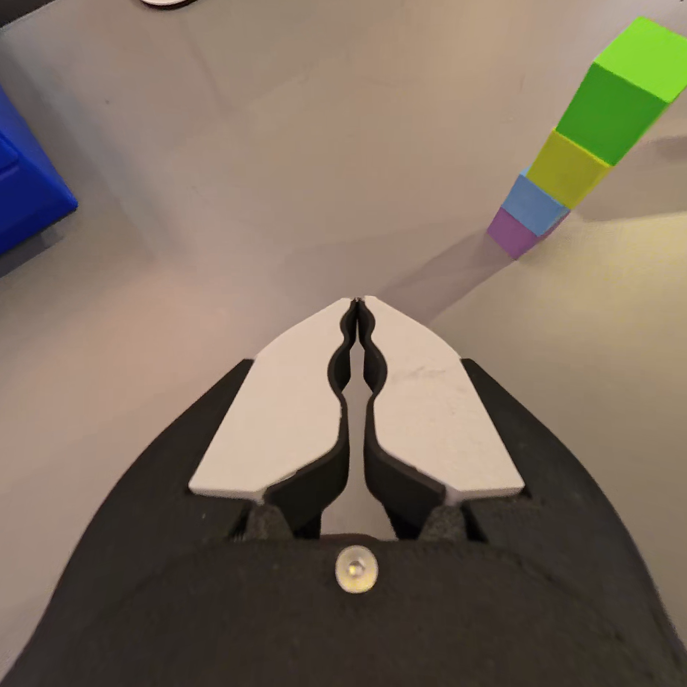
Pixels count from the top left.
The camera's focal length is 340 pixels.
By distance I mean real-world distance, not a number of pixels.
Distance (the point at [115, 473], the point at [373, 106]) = 10.5 in
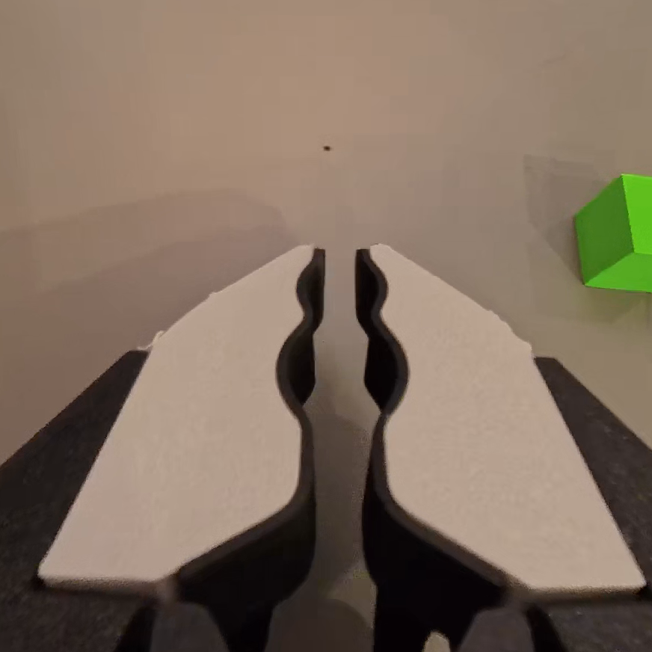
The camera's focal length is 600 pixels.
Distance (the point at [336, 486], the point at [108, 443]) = 3.3 in
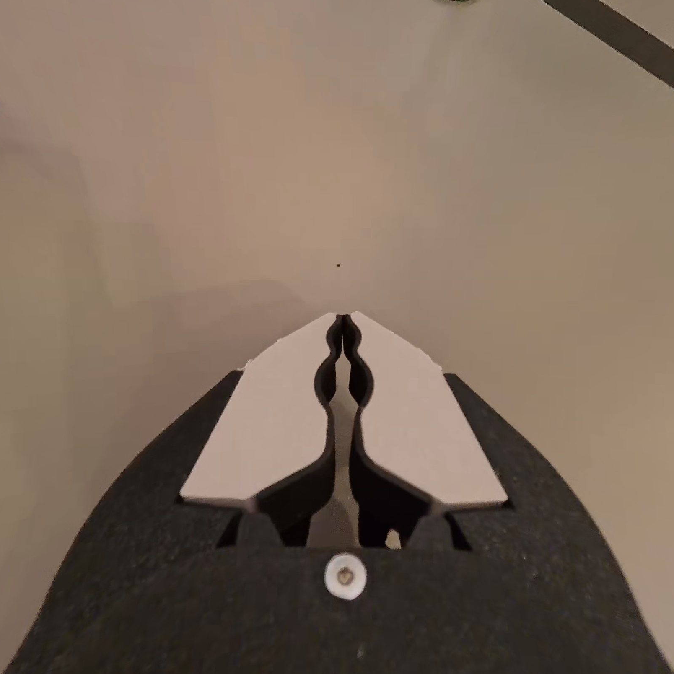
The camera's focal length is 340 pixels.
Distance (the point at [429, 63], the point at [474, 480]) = 11.5 in
